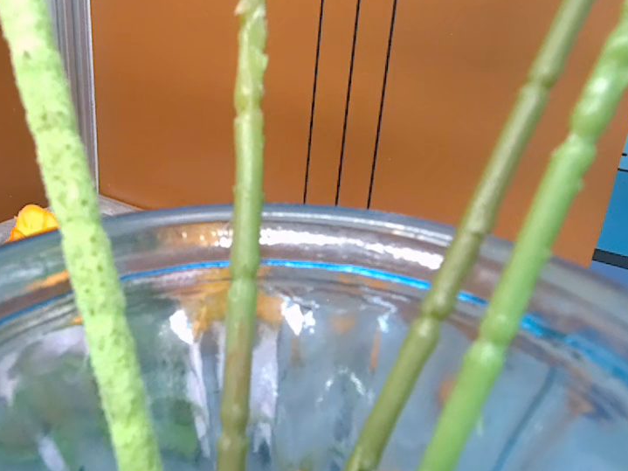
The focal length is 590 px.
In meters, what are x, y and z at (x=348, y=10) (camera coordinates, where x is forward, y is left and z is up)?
(0.558, -0.029, 0.197)

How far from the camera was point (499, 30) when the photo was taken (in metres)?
0.50

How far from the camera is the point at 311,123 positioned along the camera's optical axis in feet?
2.00

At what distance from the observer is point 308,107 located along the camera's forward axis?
0.60m

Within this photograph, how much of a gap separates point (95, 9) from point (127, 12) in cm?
5.4

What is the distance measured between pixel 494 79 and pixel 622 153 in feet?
0.37

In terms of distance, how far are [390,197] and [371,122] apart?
0.233 feet

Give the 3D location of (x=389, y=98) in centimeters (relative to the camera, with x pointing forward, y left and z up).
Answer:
(56.2, -6.8, 12.1)

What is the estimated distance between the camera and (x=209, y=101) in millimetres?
660

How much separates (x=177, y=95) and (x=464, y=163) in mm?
336

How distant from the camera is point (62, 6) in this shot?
697 millimetres

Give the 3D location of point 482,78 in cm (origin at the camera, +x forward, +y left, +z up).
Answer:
(52.0, -14.1, 12.6)

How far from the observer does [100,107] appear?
0.75 meters

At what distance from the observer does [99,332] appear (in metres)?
0.06

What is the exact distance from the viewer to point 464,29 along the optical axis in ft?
1.69

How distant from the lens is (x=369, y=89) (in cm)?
56.9
